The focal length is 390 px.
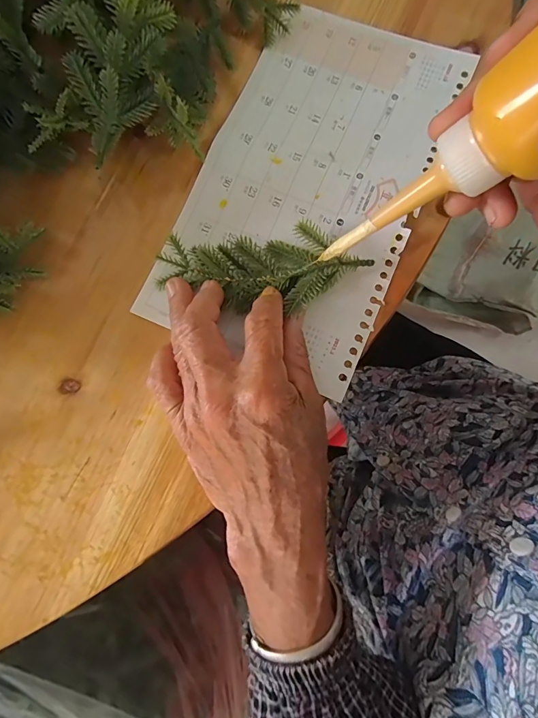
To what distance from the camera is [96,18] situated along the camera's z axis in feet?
0.68

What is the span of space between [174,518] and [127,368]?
3.61 inches

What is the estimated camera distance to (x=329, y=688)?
20.2 cm

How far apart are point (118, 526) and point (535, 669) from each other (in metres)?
0.21

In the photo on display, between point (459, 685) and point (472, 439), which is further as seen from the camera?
point (472, 439)

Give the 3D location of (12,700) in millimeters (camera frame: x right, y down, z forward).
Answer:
(-159, 211, 267)

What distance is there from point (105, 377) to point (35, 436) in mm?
53

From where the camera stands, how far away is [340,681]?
0.674 feet

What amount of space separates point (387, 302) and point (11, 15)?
0.896ft

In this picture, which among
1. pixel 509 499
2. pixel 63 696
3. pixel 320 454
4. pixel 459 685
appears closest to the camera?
pixel 320 454

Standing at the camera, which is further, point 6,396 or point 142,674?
point 142,674

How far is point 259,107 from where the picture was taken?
0.26 meters

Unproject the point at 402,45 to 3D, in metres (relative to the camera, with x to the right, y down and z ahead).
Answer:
(0.091, -0.215, 0.251)

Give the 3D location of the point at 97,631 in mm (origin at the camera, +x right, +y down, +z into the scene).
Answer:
(-139, 220, 343)

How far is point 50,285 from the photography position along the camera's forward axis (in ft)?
0.82

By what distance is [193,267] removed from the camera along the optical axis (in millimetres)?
243

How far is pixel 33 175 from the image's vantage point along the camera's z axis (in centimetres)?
25.2

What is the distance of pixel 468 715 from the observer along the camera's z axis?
21.0cm

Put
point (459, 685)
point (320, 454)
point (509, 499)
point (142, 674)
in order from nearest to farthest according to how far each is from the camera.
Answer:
point (320, 454) → point (459, 685) → point (509, 499) → point (142, 674)

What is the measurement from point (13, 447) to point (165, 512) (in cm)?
9.9

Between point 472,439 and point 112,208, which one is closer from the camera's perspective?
point 112,208

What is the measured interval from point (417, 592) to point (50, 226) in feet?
1.16

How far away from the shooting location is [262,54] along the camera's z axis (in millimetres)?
261
